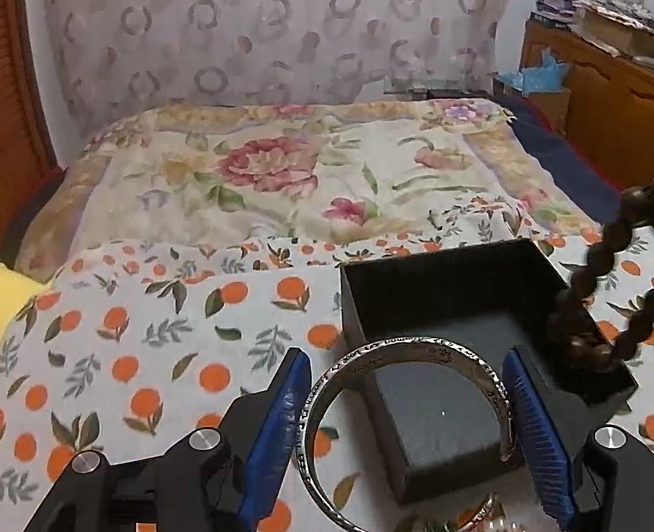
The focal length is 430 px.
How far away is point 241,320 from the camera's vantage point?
0.30 metres

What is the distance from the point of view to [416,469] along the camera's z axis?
15.9 centimetres

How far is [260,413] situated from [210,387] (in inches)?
6.94

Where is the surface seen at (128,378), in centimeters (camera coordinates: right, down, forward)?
(-13.6, 7.4, 25.9)

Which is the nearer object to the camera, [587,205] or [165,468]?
[165,468]

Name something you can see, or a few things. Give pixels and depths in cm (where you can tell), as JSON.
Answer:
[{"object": "wooden cabinet", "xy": [652, 110], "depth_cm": 116.4}, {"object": "silver bangle", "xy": [339, 497]}, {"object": "floral quilt", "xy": [298, 179], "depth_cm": 99.3}, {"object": "open black jewelry box", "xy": [443, 283], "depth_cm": 26.8}, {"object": "orange-print cloth", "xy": [130, 332], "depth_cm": 28.9}, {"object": "bracelet", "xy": [596, 289]}]

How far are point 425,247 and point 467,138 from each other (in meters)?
0.57

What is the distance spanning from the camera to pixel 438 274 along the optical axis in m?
0.26

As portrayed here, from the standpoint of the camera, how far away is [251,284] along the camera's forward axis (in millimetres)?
323

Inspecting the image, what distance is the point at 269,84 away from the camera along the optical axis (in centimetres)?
191.9

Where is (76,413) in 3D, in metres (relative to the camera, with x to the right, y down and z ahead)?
(-0.171, 0.097, 0.236)

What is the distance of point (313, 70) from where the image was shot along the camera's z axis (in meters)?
1.91

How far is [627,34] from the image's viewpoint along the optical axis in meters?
1.20

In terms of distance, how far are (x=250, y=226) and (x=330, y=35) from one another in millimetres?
1385

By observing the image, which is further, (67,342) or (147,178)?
(147,178)

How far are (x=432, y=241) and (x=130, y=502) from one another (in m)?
0.73

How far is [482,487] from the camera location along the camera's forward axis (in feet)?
0.65

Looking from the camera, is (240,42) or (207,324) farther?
(240,42)
